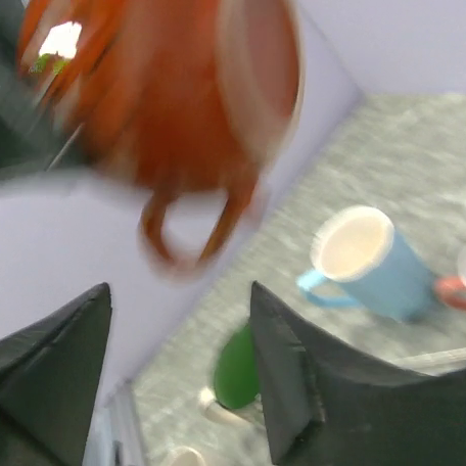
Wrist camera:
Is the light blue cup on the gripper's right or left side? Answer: Right.
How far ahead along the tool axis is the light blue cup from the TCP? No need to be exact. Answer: 0.17 meters.
